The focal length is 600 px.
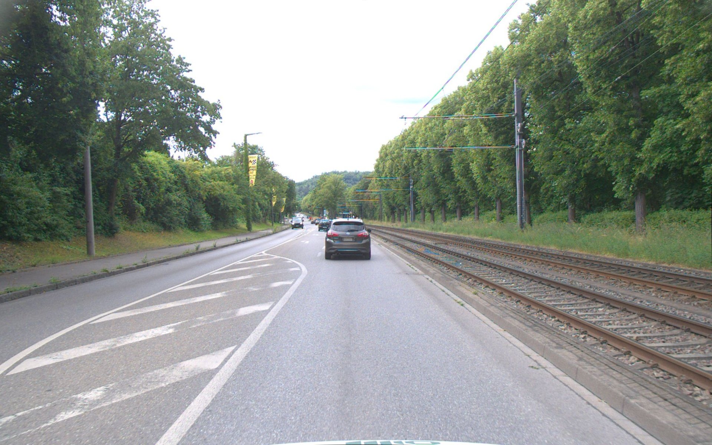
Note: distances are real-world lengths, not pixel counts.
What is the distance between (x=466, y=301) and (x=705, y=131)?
16.1m

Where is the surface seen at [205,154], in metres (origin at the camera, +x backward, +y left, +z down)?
(-33.95, 8.86, -3.50)

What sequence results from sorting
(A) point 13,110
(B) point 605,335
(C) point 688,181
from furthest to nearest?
(C) point 688,181 > (A) point 13,110 > (B) point 605,335

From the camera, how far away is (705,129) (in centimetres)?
2226

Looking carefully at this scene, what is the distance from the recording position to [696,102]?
71.8 feet

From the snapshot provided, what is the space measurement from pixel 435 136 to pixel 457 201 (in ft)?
23.9

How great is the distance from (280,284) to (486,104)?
33.3m

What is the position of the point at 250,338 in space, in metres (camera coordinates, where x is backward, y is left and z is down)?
(-7.76, 1.44, 1.48)

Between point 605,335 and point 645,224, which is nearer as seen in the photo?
point 605,335

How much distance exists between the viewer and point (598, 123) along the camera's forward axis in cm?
3039

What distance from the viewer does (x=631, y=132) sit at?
27606mm

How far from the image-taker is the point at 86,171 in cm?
2974

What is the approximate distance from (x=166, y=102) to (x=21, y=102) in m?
8.06

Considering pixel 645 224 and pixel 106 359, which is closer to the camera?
pixel 106 359

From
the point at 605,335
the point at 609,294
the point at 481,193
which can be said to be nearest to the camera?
the point at 605,335

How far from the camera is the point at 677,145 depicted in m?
24.2

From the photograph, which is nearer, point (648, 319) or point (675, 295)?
point (648, 319)

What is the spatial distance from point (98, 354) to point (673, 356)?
684 cm

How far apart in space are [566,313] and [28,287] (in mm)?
11804

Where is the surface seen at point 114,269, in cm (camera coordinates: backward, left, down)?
(-1920, 792, 155)

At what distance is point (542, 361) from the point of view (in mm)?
6650

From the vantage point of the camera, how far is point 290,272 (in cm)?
1728

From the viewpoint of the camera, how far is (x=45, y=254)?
22.0m
